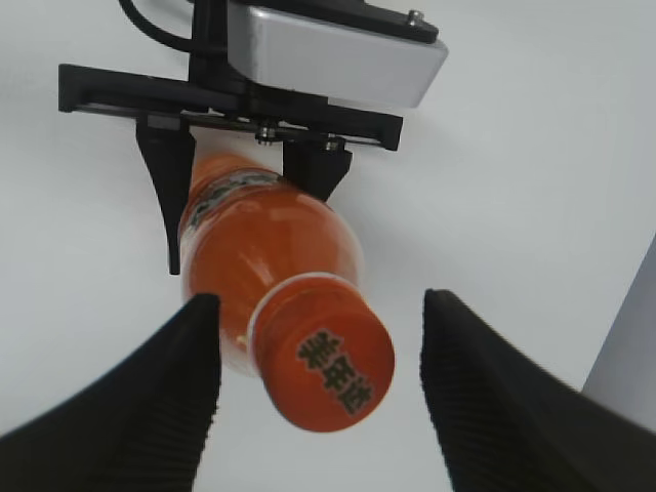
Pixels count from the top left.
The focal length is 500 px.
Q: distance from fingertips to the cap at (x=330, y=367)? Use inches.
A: About 0.6 inches from the cap at (x=330, y=367).
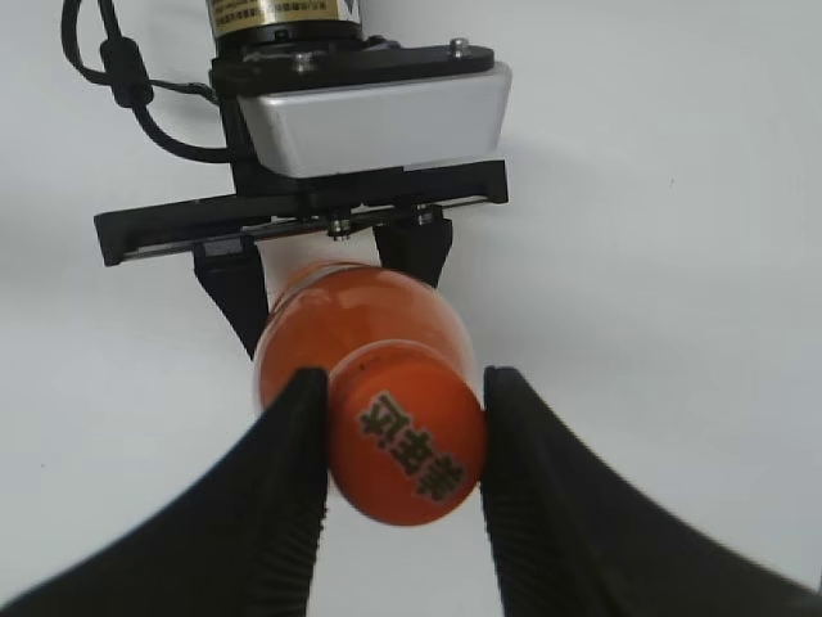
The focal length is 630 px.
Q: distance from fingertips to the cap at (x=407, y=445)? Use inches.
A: About 0.7 inches from the cap at (x=407, y=445).
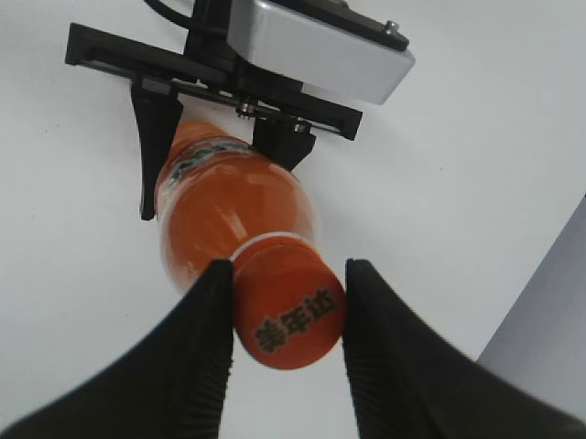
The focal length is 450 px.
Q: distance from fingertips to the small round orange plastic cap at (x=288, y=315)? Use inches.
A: About 0.5 inches from the small round orange plastic cap at (x=288, y=315).
